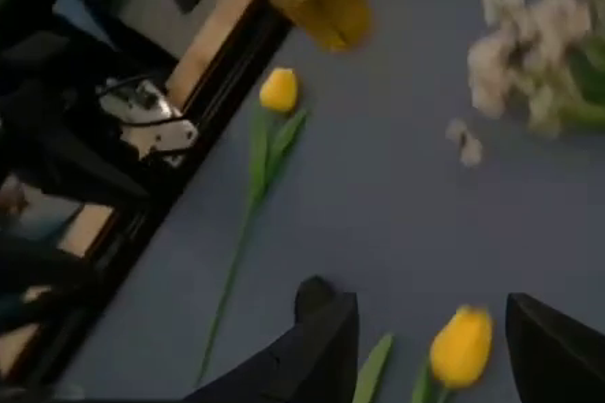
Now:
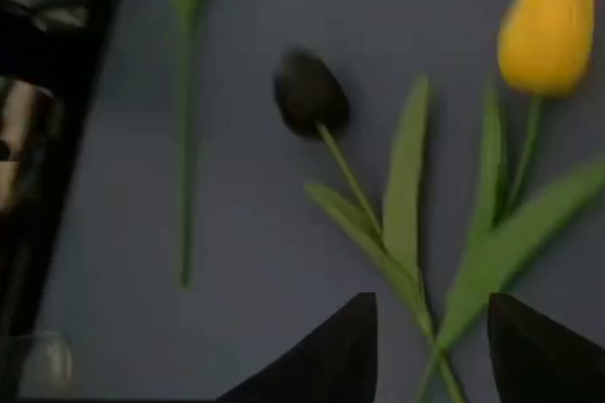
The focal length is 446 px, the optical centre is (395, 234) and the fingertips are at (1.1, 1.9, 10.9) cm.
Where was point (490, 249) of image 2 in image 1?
out of view
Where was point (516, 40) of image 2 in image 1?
[439, 351]
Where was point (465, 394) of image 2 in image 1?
out of view
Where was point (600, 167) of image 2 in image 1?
out of view
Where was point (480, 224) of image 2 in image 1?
out of view
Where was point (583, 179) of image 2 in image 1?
out of view
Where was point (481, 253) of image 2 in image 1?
out of view
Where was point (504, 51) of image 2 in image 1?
[432, 353]
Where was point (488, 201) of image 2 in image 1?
out of view
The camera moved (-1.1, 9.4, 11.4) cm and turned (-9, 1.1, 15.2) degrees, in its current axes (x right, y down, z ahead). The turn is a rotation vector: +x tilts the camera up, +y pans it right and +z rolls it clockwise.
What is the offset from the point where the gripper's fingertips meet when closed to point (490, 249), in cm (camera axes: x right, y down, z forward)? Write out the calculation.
In image 1: out of view, so can't triangulate
Depth ≈ 18.4 cm
Right of the camera = (x − centre x) × depth / focal length = (490 − 395) × 18.4 / 446 = 3.9 cm
Down from the camera = (y − centre y) × depth / focal length = (249 − 234) × 18.4 / 446 = 0.6 cm
Offset = (right, down, depth) − fingertips = (3.9, 0.6, 18.4) − (1.1, 1.9, 10.9) = (2.8, -1.3, 7.5) cm
Would closing now pinch that exact spot? no
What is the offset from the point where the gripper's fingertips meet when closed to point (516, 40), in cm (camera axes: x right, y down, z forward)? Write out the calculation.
In image 1: (439, 351)
Lens distortion: small
Corrected for the turn = (439, 351) rotated by (9, -1.1, -15.2) degrees = (449, 265)
Parallax in y = 265 − 40 = 225 px
Pixels from centre = 265 − 234 = 31 px
Depth = (focal length × move down − pixels from centre × move ahead) / parallax = (446 × 9.4 − 31 × 11.4) / 225 = (4192.4 − 353.4) / 225 = 3839 / 225 = 17.1 cm
Right of the camera = (x − centre x) × depth / focal length = (516 − 395) × 17.1 / 446 = 4.6 cm
Down from the camera = (y − centre y) × depth / focal length = (40 − 234) × 17.1 / 446 = -7.4 cm
Offset = (right, down, depth) − fingertips = (4.6, -7.4, 17.1) − (1.1, 1.9, 10.9) = (3.5, -9.3, 6.2) cm
Would closing now pinch that exact spot? no
